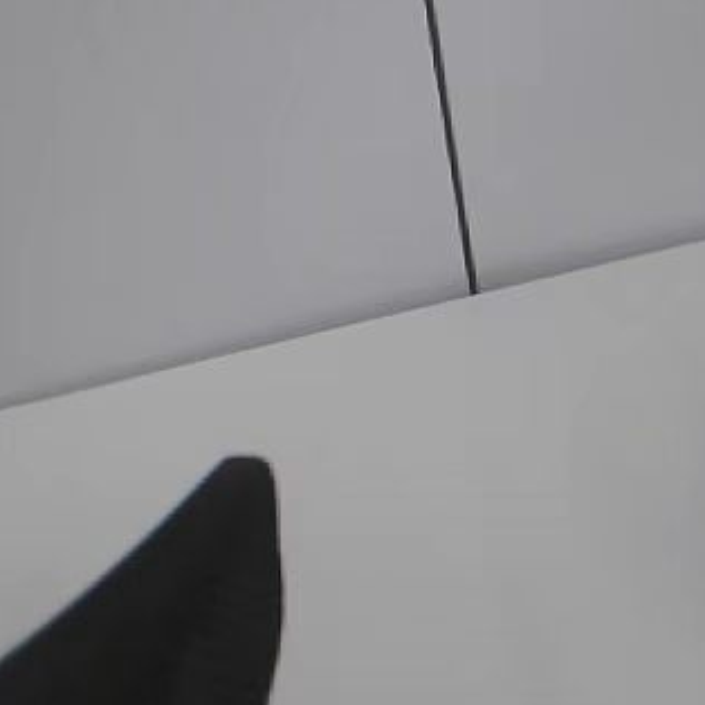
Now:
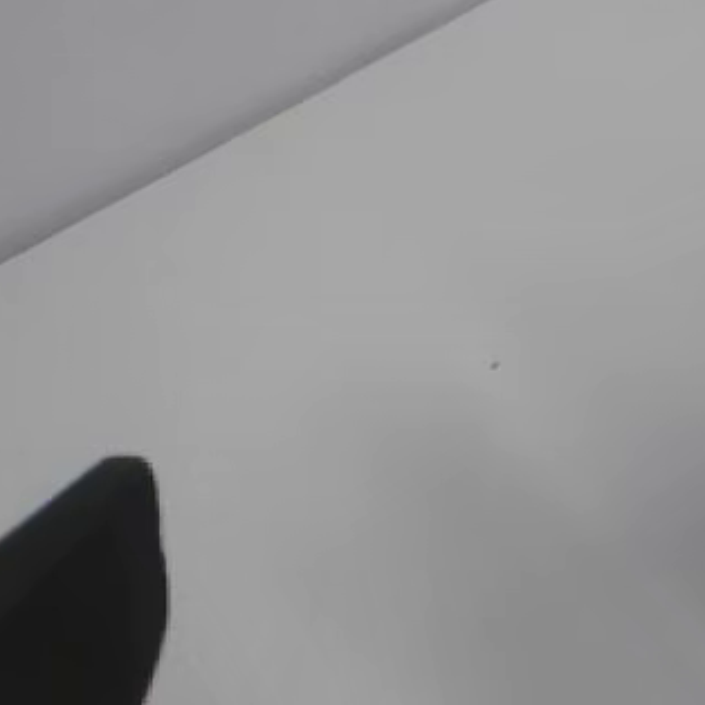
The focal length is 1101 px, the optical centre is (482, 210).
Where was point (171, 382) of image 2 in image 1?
[653, 442]
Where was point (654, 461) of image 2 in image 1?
out of view
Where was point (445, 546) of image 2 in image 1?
out of view
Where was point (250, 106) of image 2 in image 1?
out of view
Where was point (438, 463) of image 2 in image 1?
out of view
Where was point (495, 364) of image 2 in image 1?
out of view
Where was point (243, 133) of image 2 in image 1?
out of view
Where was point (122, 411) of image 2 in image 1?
[611, 452]
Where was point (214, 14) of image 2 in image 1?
out of view
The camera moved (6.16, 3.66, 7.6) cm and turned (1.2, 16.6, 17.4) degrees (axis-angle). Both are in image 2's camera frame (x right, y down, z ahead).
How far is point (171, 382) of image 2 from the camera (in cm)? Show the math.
Match in image 1: (653, 442)
Lens distortion: small
Corrected for the turn = (653, 442) rotated by (-1.2, -16.6, -17.4) degrees = (402, 450)
Disparity in x = 402 − 171 = 231 px
Pixels from centre = 402 − 482 = -80 px
Depth = (focal length × move right − pixels from centre × move ahead) ÷ disparity = (1101 × 6.16 − (-80) × 7.6) ÷ 231 = (6782.16 − (-608)) ÷ 231 = 7390.16 ÷ 231 = 32.0 cm
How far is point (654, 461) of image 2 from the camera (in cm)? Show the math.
Match in image 1: out of view, so can't triangulate
Estimated depth ≈ 26.6 cm
